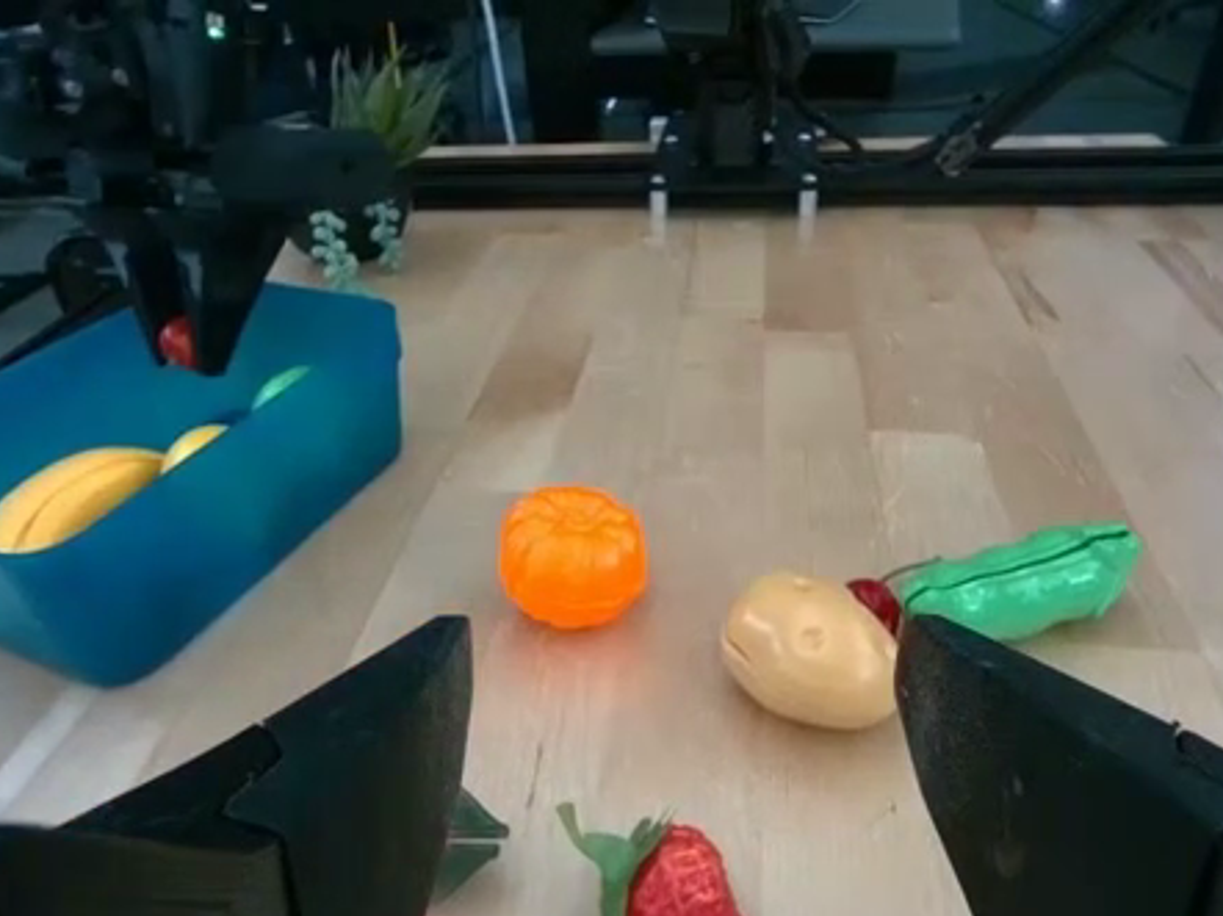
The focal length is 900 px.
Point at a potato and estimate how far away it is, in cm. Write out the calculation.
Position in the image: (809, 646)
Opposite edges: (799, 721), (824, 580)
Size in pixels = √((824 − 799)² + (721 − 580)²) = 143 px
True size ≈ 4.3 cm
Depth = focal length × true size / size in pixels = 900 × 4.3 / 143 = 27.1 cm
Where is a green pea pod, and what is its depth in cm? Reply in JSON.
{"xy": [1025, 579], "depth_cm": 27.9}
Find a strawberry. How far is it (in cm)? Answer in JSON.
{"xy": [676, 892], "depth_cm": 20.5}
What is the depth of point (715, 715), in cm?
27.8
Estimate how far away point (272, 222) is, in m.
0.372
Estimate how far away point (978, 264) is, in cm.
54.9
